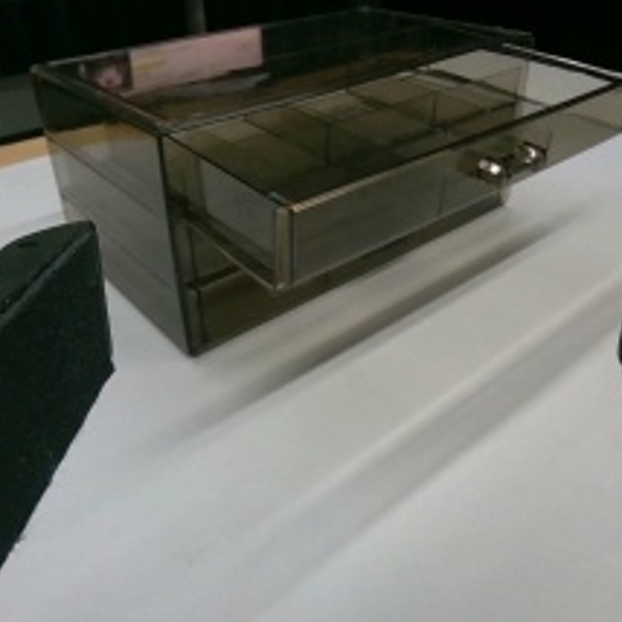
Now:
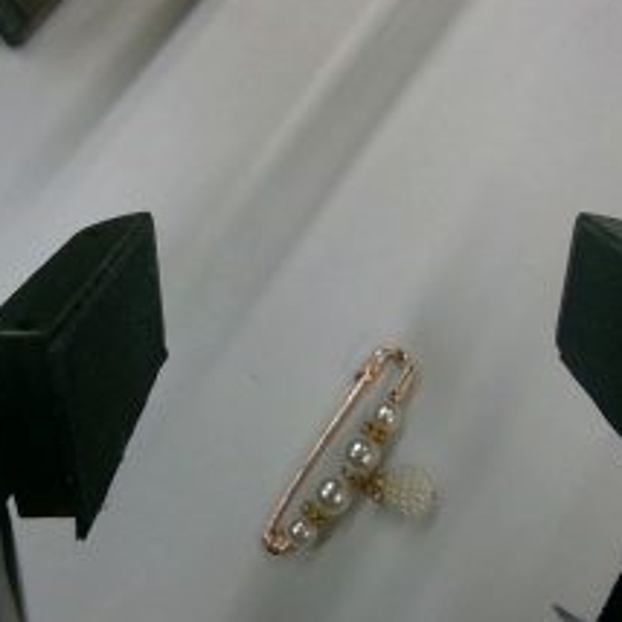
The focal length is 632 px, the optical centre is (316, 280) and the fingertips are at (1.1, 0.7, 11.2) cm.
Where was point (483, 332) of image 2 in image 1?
out of view
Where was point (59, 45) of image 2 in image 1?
[221, 363]
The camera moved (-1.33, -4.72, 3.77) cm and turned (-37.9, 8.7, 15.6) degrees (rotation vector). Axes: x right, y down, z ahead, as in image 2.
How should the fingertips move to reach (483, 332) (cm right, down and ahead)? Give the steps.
In image 1: out of view, so can't triangulate
Depth by eye ≈ 16.2 cm
Right of the camera = (x − centre x) × depth ÷ focal length = (483 − 316) × 16.2 ÷ 632 = 4.3 cm
Down from the camera = (y − centre y) × depth ÷ focal length = (332 − 280) × 16.2 ÷ 632 = 1.3 cm
From the fingertips = (right, down, depth) − fingertips = (4.3, 1.3, 16.2) − (1.1, 0.7, 11.2) = (3.2, 0.6, 5.0) cm
Between the fingers? no
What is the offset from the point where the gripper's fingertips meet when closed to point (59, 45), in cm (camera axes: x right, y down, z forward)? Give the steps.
In image 1: (221, 363)
Lens distortion: small
Without the rotation = (221, 363) rotated by (37.9, -8.7, -15.6) degrees = (63, -46)
Shift in y = -46 − 45 = -91 px
Pixels from centre = -46 − 280 = -326 px
Depth = (focal length × move down − pixels from centre × move ahead) ÷ shift = (632 × (-4.72) − (-326) × 3.77) ÷ (-91) = (-2983.04 − (-1229.02)) ÷ (-91) = -1754.02 ÷ (-91) = 19.3 cm
Right of the camera = (x − centre x) × depth ÷ focal length = (59 − 316) × 19.3 ÷ 632 = -7.8 cm
Down from the camera = (y − centre y) × depth ÷ focal length = (45 − 280) × 19.3 ÷ 632 = -7.2 cm
From the fingertips = (right, down, depth) − fingertips = (-7.8, -7.2, 19.3) − (1.1, 0.7, 11.2) = (-8.9, -7.9, 8.1) cm
Between the fingers? no
